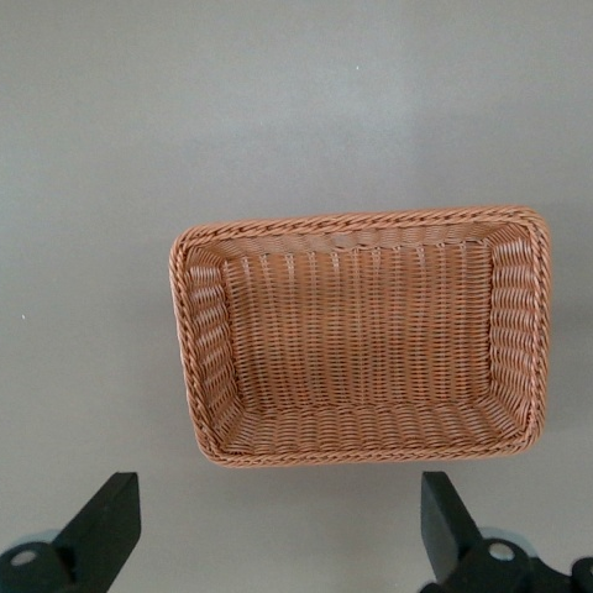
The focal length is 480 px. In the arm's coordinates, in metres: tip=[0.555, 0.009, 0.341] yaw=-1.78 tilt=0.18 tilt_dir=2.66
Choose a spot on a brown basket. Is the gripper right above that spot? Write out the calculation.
Brown basket: at (345, 336)
Where the gripper would land: (316, 279)
Offset right in the image ≈ 0.029 m
Offset up in the image ≈ -0.060 m
Image right, in the arm's axes = (cos(yaw), sin(yaw)) = (cos(-1.78), sin(-1.78)) = (-0.208, -0.978)
Image up, in the arm's axes = (-sin(yaw), cos(yaw)) = (0.978, -0.208)
Move = offset right × image right + offset up × image up = 0.029 × (-0.208, -0.978) + (-0.060) × (0.978, -0.208) = (-0.065, -0.016) m
Goal = tip + move = (0.555, 0.009) + (-0.065, -0.016) = (0.490, -0.007) m
Distance to move = √((-0.065)² + (-0.016)²) = 0.067 m
Lined up (within 0.02 m)? 0.067 ≥ 0.02, so no
